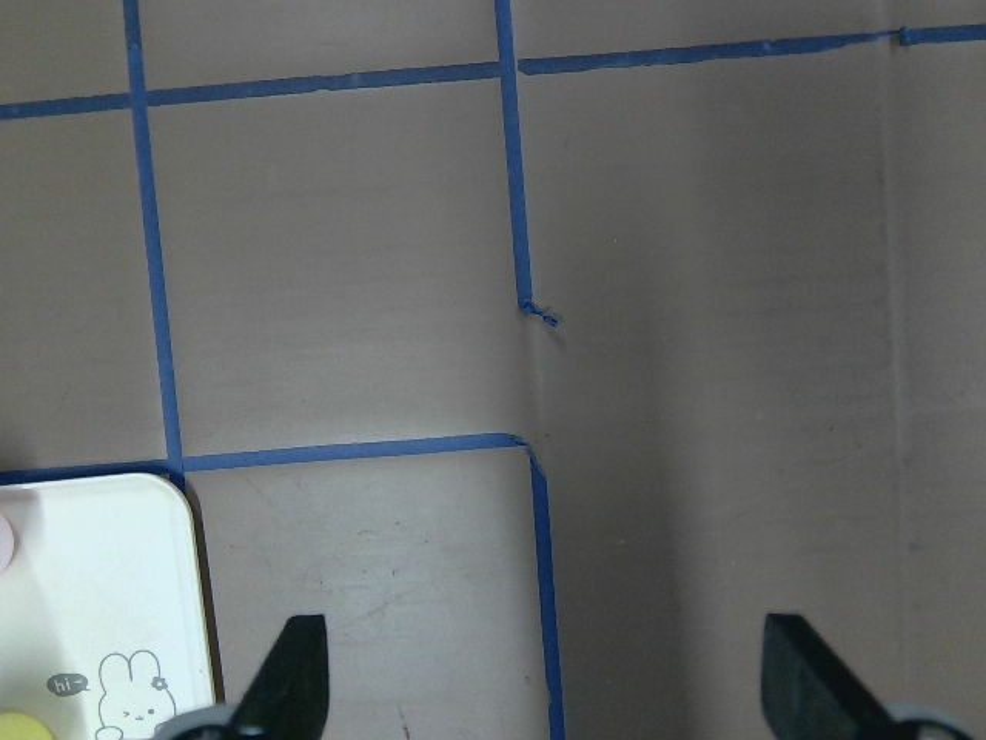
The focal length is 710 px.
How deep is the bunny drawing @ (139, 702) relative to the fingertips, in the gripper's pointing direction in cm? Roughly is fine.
Around 30 cm.
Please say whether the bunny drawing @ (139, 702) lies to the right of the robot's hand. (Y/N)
N.
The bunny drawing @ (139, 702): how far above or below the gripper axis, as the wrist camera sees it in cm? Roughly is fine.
20 cm down.
